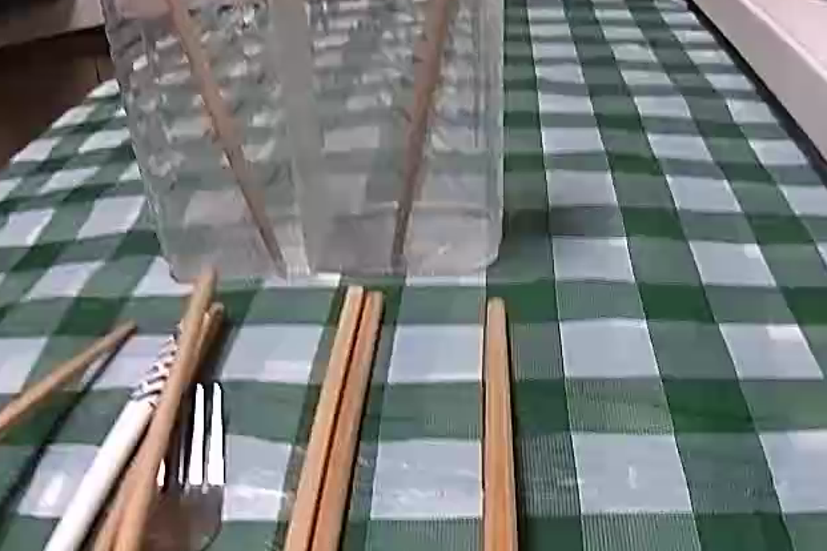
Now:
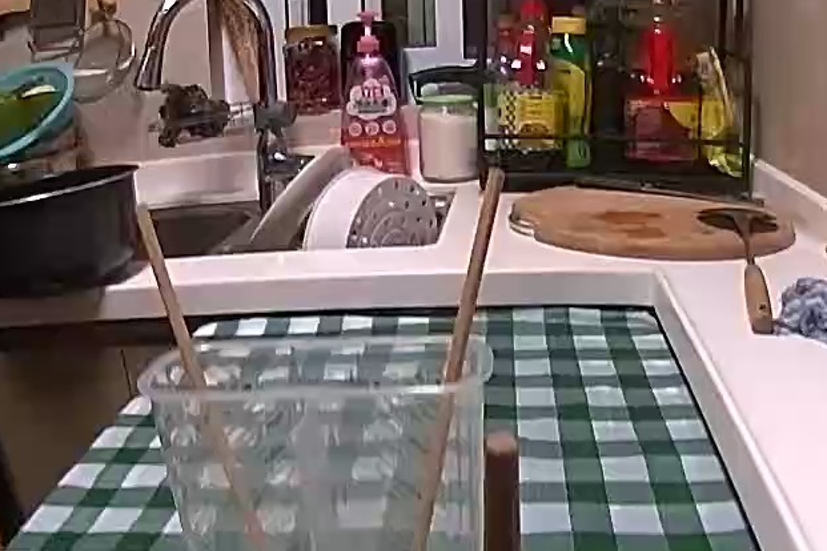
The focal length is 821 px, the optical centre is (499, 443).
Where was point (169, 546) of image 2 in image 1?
[124, 190]
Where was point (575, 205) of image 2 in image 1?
out of view
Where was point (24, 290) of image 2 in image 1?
out of view
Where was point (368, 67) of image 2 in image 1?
out of view
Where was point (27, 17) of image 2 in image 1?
out of view
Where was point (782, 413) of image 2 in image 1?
out of view
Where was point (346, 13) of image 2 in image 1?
out of view
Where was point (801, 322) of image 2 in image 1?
out of view
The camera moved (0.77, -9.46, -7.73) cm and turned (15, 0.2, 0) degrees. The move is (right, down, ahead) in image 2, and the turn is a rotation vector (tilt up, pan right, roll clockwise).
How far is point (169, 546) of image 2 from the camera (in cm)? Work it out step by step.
In image 1: (124, 190)
Lens distortion: too large to triangulate
Estimated depth: about 48.7 cm
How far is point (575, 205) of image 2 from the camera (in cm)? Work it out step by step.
In image 1: out of view, so can't triangulate
Estimated depth: about 100.6 cm
